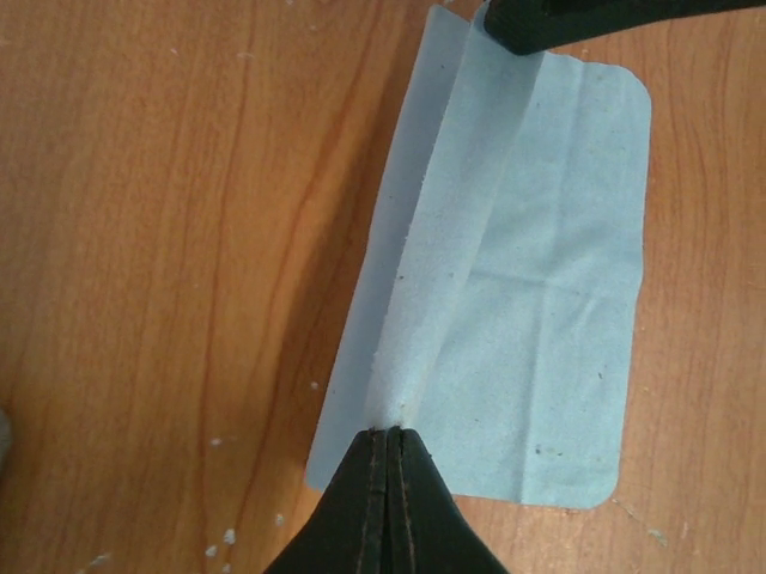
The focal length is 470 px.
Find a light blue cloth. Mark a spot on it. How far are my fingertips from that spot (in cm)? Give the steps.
Where the fingertips would meet: pixel (385, 459), depth ≈ 9.5 cm
Light blue cloth: pixel (487, 334), depth ≈ 13.2 cm
Forward = object depth - fingertip depth = 13.2 - 9.5 = 3.7 cm
Right of the fingertips ≈ 2.9 cm
Down from the fingertips ≈ -2.2 cm
Straight-line distance = √(forward² + right² + down²) = √(3.7² + 2.9² + (-2.2)²) = 5.2 cm
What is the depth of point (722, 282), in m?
0.14
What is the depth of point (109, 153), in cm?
12.4
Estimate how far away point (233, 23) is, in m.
0.13
